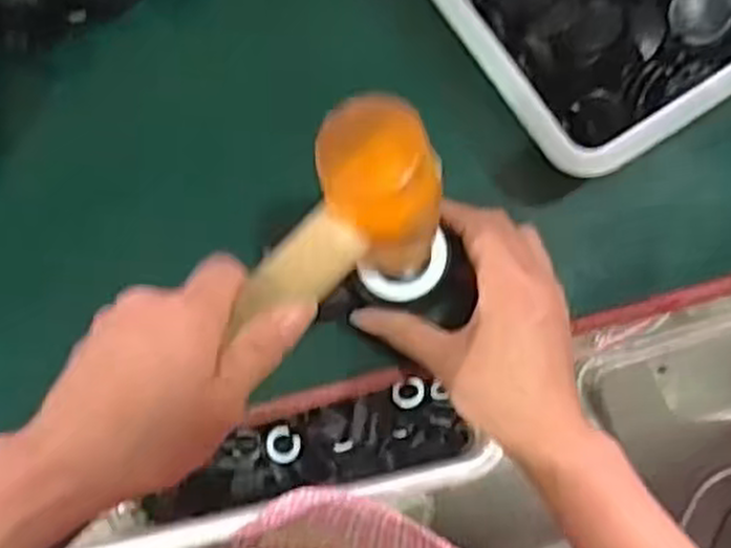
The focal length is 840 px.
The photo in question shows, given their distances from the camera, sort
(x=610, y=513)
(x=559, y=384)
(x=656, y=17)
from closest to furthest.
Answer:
(x=610, y=513), (x=559, y=384), (x=656, y=17)

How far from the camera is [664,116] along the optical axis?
0.434 meters

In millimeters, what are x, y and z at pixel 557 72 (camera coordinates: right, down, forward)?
(101, -105, 457)

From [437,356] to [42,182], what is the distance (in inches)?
11.33

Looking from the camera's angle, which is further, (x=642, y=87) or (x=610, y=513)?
(x=642, y=87)

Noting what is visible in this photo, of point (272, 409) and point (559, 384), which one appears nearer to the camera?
point (559, 384)

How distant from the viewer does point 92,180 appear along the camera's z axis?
1.793ft

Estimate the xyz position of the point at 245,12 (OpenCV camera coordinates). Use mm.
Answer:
(-75, -162, 537)

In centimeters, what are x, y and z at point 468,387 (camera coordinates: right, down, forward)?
(5.1, 5.7, 41.9)

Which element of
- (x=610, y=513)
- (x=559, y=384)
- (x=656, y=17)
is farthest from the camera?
(x=656, y=17)

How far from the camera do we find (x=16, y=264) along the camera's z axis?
53.4 centimetres

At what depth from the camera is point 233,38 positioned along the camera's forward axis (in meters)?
0.539

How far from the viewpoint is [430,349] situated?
43.4 centimetres

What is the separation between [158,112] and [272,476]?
76.2 cm

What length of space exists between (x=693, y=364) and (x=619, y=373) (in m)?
0.101

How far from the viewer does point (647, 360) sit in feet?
3.998

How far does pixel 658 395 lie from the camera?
1192 millimetres

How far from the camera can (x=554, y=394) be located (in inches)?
15.97

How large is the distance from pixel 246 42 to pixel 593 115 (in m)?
0.223

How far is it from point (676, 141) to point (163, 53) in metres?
0.313

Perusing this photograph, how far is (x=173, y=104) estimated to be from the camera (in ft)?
1.779

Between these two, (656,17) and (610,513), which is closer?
(610,513)

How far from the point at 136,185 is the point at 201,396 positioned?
0.834 ft
